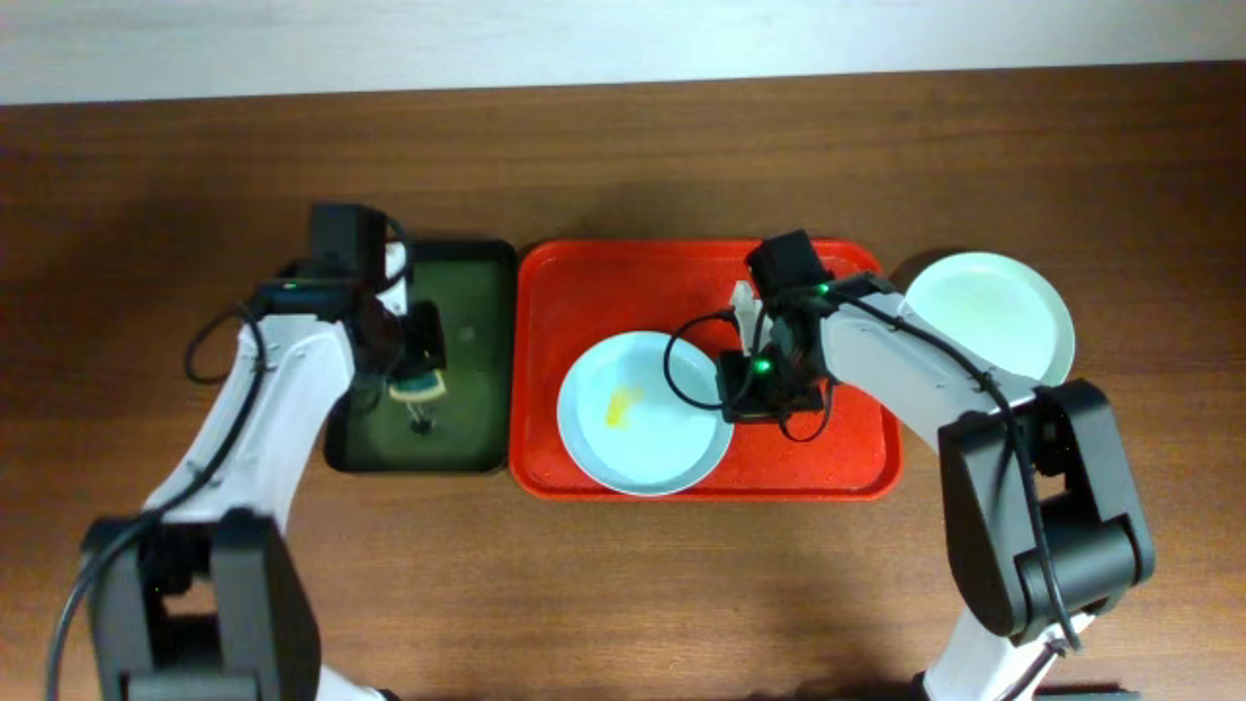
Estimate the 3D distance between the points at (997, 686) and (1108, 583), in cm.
13.8
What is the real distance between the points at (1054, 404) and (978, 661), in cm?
19.5
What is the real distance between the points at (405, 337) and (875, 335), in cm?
39.4
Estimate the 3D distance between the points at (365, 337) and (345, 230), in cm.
9.8
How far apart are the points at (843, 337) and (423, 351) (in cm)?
37.1
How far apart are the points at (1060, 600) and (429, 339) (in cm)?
53.6
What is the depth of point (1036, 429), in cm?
51.3
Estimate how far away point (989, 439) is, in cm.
47.9
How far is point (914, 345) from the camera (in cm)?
58.4
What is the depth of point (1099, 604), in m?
0.509
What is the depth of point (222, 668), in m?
0.450
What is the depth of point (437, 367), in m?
0.791
